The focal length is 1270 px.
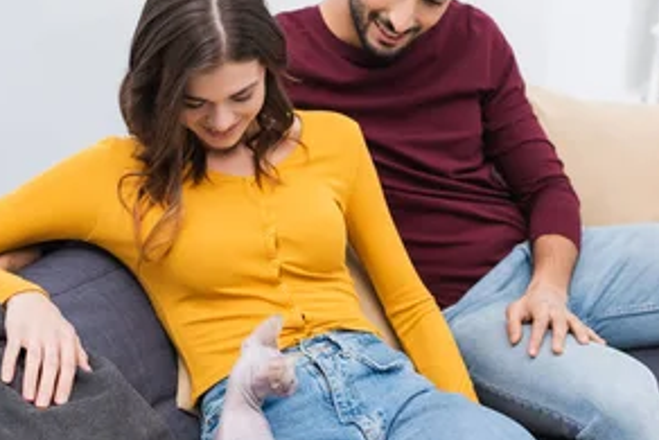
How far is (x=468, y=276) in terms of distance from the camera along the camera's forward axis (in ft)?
6.16

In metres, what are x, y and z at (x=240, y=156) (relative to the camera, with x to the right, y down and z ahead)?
(-0.11, -0.08, 1.59)

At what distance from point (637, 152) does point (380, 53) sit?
54cm

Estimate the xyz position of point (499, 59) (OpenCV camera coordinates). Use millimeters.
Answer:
(264, -248, 1974)

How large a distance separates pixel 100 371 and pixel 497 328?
594 millimetres

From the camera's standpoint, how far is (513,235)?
1.93 meters

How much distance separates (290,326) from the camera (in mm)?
1553

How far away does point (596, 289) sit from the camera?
1.85m

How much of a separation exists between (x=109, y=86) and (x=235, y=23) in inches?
34.8

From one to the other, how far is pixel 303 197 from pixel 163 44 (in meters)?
0.27

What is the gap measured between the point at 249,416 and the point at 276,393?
45mm

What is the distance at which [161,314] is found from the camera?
1620 millimetres

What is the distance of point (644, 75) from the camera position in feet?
11.3

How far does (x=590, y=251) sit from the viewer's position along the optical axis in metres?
1.91

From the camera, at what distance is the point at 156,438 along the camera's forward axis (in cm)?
137

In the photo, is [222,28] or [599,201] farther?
[599,201]

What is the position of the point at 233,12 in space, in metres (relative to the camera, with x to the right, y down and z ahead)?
(-0.11, -0.24, 1.47)

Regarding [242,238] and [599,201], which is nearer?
[242,238]

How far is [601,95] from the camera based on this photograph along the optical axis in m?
3.29

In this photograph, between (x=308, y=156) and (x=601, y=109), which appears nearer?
(x=308, y=156)

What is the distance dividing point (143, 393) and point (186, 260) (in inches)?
7.3
